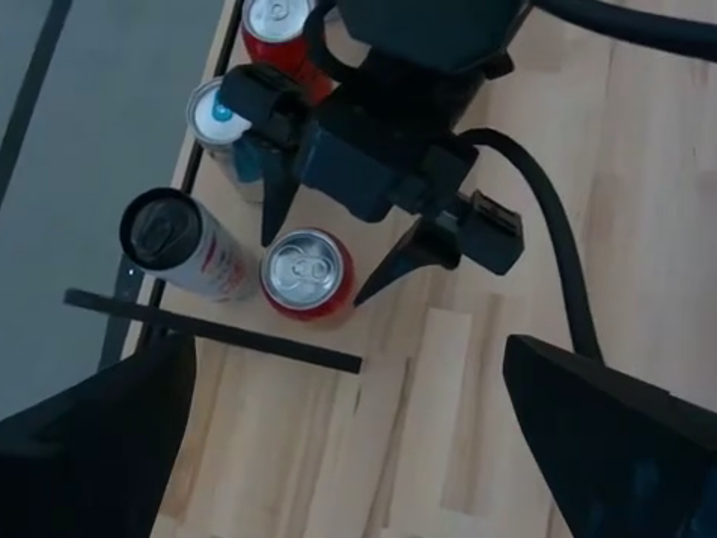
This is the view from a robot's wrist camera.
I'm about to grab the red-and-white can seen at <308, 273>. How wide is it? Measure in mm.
~63 millimetres.
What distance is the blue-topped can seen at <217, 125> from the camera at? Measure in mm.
~337 millimetres.
